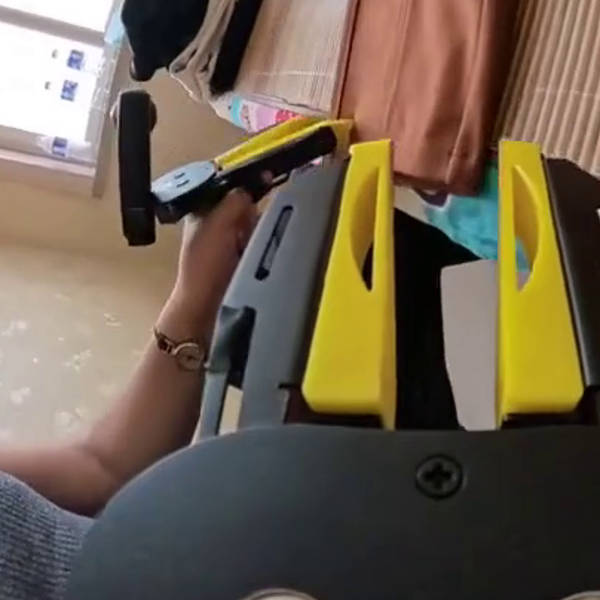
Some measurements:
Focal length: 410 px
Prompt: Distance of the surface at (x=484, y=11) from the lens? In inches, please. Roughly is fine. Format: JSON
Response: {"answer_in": 8}

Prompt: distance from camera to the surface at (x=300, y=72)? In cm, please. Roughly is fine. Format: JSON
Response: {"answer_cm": 51}

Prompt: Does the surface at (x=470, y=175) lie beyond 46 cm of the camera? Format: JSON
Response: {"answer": false}

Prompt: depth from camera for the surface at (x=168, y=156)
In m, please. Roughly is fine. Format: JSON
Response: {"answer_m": 1.68}

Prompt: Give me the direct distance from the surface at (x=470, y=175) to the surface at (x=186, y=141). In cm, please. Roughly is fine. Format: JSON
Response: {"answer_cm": 164}

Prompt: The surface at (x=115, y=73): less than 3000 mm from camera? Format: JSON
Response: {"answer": true}

